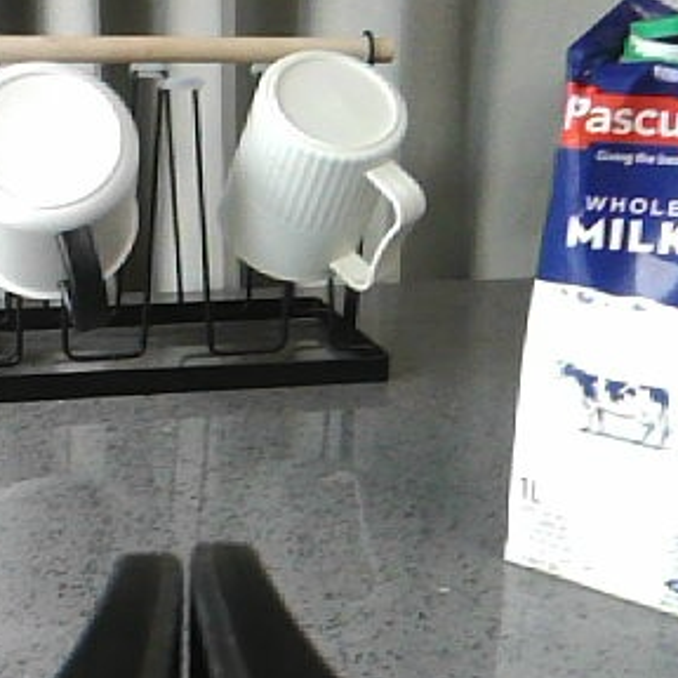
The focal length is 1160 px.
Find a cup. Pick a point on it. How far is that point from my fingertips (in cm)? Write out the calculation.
Where the fingertips would meet: pixel (205, 668), depth ≈ 11.6 cm
Cup: pixel (311, 168), depth ≈ 55.8 cm
Forward = object depth - fingertip depth = 55.8 - 11.6 = 44.2 cm
Right of the fingertips ≈ 5.0 cm
Down from the fingertips ≈ -11.5 cm
Total distance = sqrt(forward^2 + right^2 + down^2) = sqrt(44.2^2 + 5.0^2 + (-11.5)^2) = 45.9 cm
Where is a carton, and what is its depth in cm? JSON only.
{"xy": [667, 302], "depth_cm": 36.6}
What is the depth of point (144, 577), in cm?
10.6
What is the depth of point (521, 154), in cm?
84.0
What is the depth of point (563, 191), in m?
0.376
